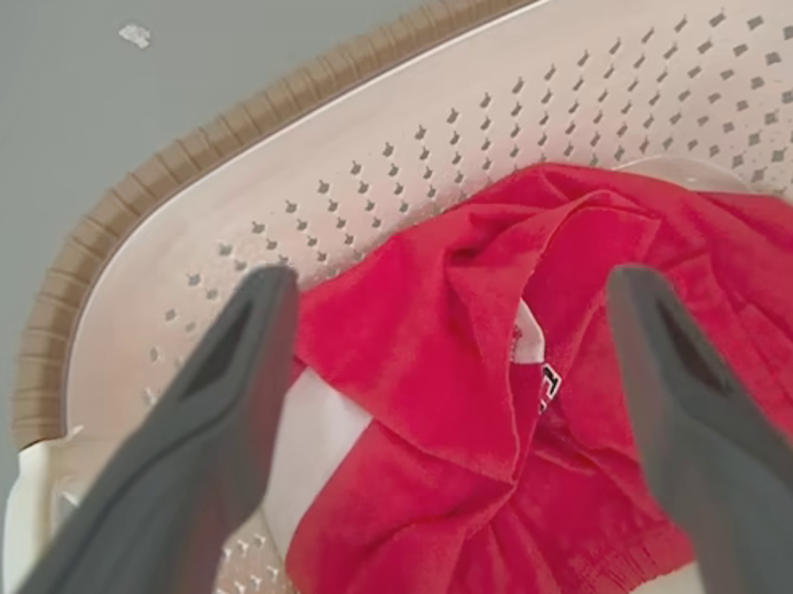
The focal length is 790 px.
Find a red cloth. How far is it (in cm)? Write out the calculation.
Pixel: (487, 532)
Endpoints: (439, 215), (661, 574)
Span in pixels = sqrt((661 - 439)^2 + (574 - 215)^2) = 422 px
True span: about 14.6 cm
Distance from the camera = focal length * true span / span in pixels = 790 * 14.6 / 422 = 27.3 cm
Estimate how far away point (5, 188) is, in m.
0.366
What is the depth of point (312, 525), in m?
0.272
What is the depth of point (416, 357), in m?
0.271
